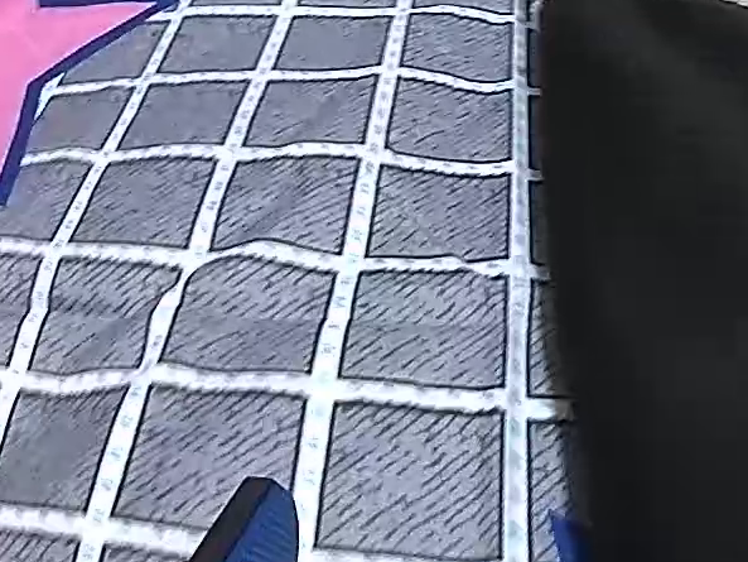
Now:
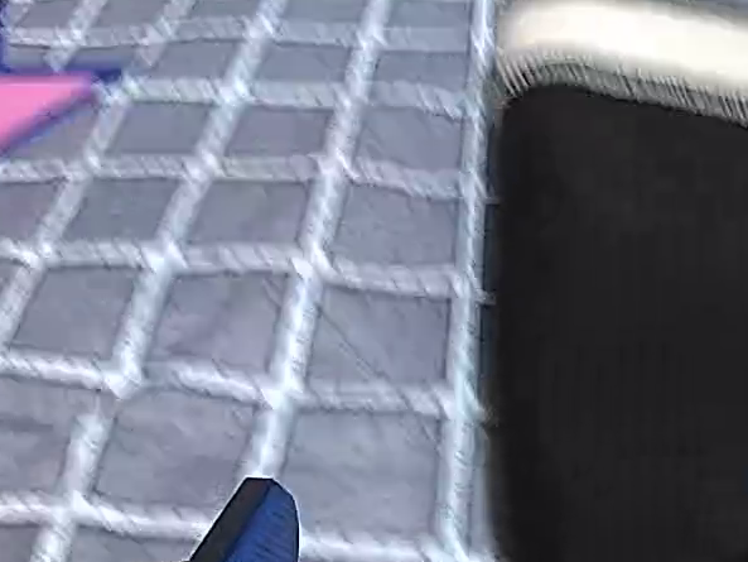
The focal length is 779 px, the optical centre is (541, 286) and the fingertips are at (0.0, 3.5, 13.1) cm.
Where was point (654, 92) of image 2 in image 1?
out of view
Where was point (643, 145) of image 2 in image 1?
[675, 42]
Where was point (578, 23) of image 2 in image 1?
out of view
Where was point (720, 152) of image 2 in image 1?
out of view
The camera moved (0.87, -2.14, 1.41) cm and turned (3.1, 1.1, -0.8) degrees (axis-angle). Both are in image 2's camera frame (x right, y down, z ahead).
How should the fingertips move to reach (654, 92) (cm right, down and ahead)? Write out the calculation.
Same point in image 1: out of view, so can't triangulate
Estimated depth ≈ 21.3 cm
Right of the camera ≈ 3.2 cm
Down from the camera ≈ -5.5 cm
From the fingertips = (right, down, depth) - fingertips = (3.2, -5.5, 21.3) - (0.0, 3.5, 13.1) = (3.2, -9.0, 8.2) cm
Is that point where the fingertips would close? no
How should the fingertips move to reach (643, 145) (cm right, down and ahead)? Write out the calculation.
Same point in image 1: (675, 42)
Lens distortion: too large to triangulate
Estimated depth ≈ 20.2 cm
Right of the camera = (x - centre x) · depth / focal length = (643 - 541) · 20.2 / 779 = 2.6 cm
Down from the camera = (y - centre y) · depth / focal length = (145 - 286) · 20.2 / 779 = -3.7 cm
From the fingertips = (right, down, depth) - fingertips = (2.6, -3.7, 20.2) - (0.0, 3.5, 13.1) = (2.6, -7.2, 7.1) cm
Is that point where the fingertips would close? no
